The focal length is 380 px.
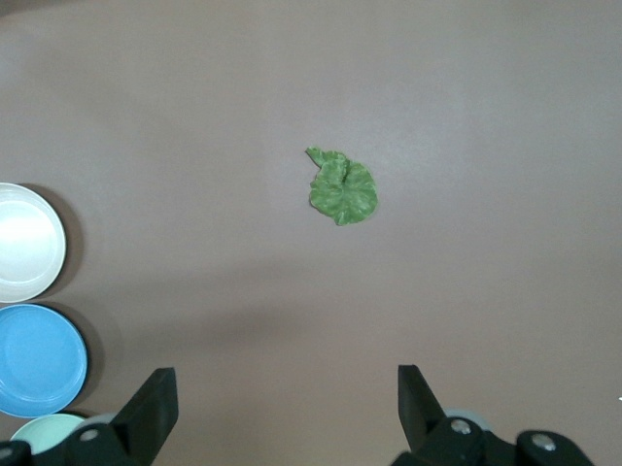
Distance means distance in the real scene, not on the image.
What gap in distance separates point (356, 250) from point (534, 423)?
444mm

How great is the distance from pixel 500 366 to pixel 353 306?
281 millimetres

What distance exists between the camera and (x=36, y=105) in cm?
61.7

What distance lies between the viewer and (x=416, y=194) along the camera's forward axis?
2.064 ft

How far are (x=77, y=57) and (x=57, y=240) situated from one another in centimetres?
30.1

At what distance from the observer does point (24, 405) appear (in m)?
0.626

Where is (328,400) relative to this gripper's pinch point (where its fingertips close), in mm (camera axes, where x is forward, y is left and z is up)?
(491, -38, -231)

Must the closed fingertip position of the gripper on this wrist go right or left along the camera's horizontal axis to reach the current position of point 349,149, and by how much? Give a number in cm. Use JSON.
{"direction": "right", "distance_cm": 7.0}

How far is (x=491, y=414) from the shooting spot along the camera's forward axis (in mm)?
658

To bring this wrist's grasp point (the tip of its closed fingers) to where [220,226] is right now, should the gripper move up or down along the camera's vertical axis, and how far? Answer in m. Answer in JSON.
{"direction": "up", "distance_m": 0.073}

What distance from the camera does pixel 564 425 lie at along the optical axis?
661 millimetres

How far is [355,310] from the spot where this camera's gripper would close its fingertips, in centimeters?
49.3

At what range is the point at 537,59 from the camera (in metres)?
0.609

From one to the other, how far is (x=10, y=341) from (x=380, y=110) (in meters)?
0.727

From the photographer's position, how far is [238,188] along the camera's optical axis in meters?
0.628

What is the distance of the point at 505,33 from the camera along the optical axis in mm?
605

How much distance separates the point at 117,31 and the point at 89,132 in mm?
170

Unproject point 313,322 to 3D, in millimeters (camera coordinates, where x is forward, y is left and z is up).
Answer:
(647, 0, -152)

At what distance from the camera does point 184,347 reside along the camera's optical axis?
2.123ft

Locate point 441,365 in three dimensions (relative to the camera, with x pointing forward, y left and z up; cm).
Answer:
(65.2, -22.3, -22.8)

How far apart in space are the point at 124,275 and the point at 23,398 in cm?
26.7

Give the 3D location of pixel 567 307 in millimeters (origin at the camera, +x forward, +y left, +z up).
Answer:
(645, -439, -126)
